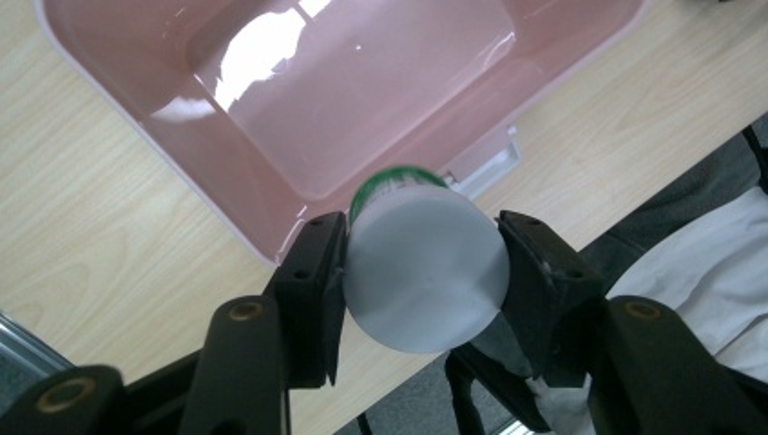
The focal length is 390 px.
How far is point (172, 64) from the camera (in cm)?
25.1
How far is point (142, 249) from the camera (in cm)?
29.7
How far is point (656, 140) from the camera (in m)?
0.33
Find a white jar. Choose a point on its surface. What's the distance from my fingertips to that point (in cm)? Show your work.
Where the fingertips would meet: at (417, 243), depth: about 11.4 cm
White jar: at (424, 272), depth: about 9.1 cm
Forward = object depth - fingertip depth = 9.1 - 11.4 = -2.3 cm
Right of the fingertips: about 0.0 cm
Down from the fingertips: about 0.5 cm
Straight-line distance = sqrt(forward^2 + right^2 + down^2) = sqrt((-2.3)^2 + 0.0^2 + 0.5^2) = 2.4 cm
